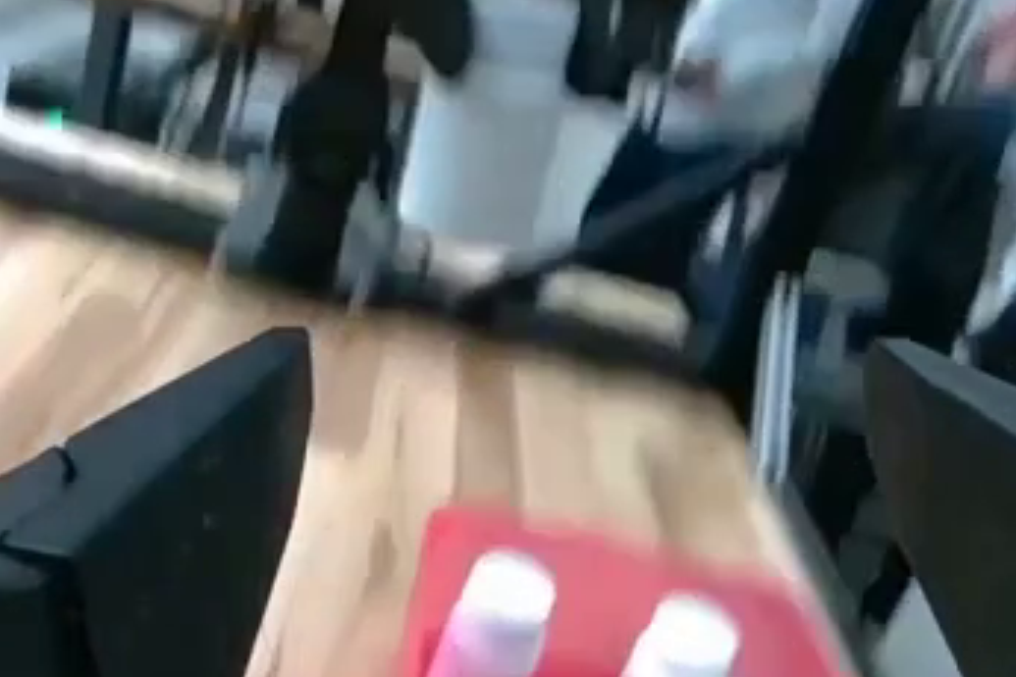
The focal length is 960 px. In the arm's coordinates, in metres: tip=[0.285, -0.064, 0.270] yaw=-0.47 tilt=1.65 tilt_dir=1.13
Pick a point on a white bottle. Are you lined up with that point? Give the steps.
White bottle: pixel (487, 654)
Where the gripper would land, going straight down: below the picture
Offset right in the picture ≈ 0.047 m
Offset up in the picture ≈ 0.219 m
Picture right, in the arm's axes = (cos(yaw), sin(yaw)) = (cos(-0.47), sin(-0.47)) = (0.892, -0.453)
Picture up, in the arm's axes = (-sin(yaw), cos(yaw)) = (0.453, 0.892)
Move = offset right * picture right + offset up * picture up = 0.047 * (0.892, -0.453) + 0.219 * (0.453, 0.892) = (0.141, 0.174) m
Target = tip + move = (0.285, -0.064) + (0.141, 0.174) = (0.426, 0.110) m
Length of the move = sqrt(0.141^2 + 0.174^2) = 0.224 m
Lined up (within 0.02 m)? 0.224 >= 0.02, so no
